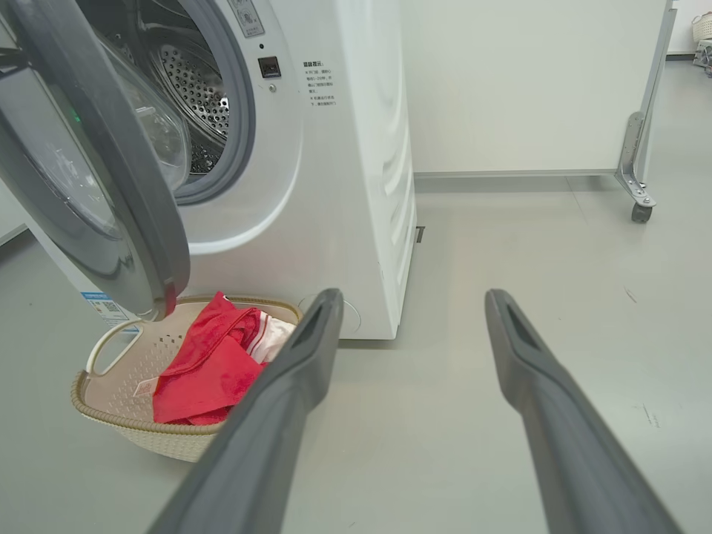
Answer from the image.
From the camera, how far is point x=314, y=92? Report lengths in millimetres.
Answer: 401 mm
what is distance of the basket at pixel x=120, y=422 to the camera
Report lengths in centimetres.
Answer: 44.4 cm
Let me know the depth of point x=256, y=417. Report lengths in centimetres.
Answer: 6.7 cm
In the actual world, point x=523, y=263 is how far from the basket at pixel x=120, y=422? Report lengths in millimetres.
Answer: 763 mm
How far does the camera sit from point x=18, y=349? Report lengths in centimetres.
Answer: 86.9 cm
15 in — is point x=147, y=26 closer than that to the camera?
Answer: no
